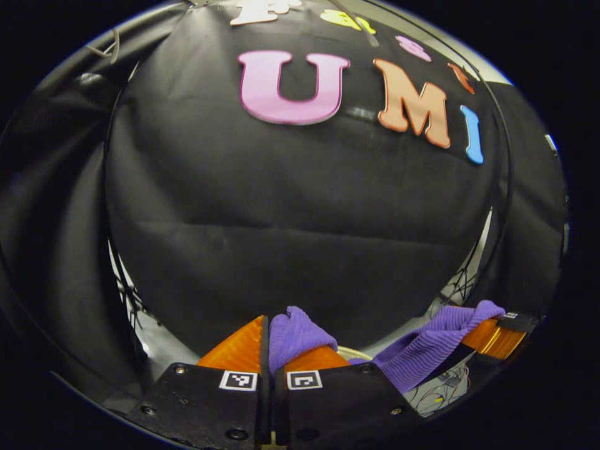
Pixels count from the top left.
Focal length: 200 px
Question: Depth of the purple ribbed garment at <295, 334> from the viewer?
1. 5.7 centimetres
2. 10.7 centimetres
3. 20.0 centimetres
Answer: 2

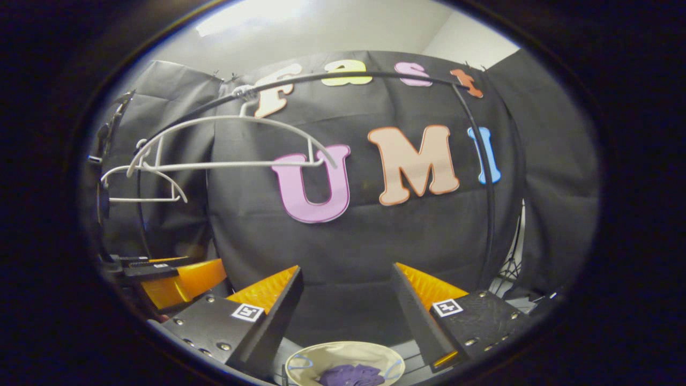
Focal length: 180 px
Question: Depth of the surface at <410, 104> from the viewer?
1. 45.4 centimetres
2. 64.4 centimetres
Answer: 2

